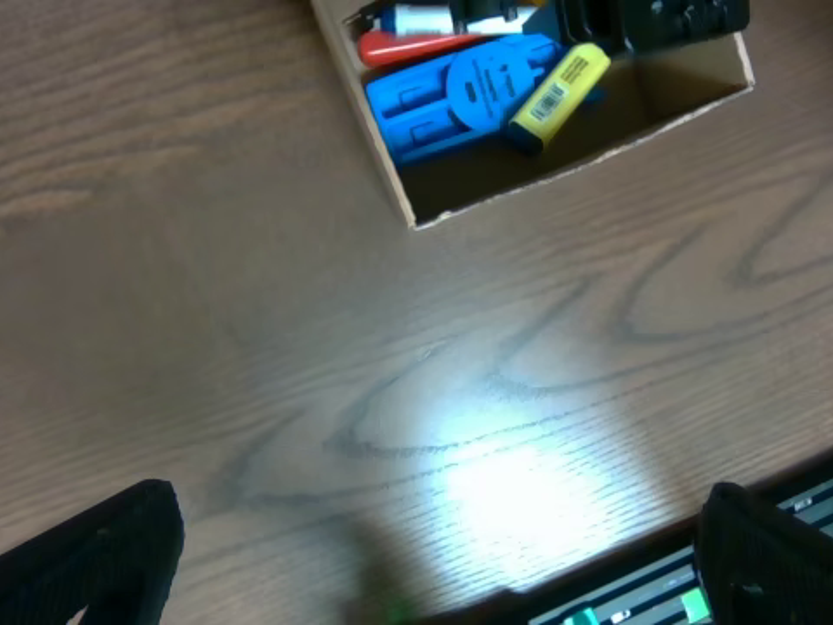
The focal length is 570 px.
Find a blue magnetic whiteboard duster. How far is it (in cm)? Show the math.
Location: (443, 103)
Edge pixels: (379, 126), (554, 65)
Size in the image = √((554 - 379)² + (126 - 65)²) = 185 px
Physical size ≈ 11.6 cm
Depth = focal length · physical size / size in the image = 570 · 11.6 / 185 = 35.7 cm
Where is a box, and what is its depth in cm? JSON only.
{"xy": [663, 87], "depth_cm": 35.7}
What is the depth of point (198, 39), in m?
0.35
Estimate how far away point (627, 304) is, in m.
0.40
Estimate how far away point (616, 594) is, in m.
0.41
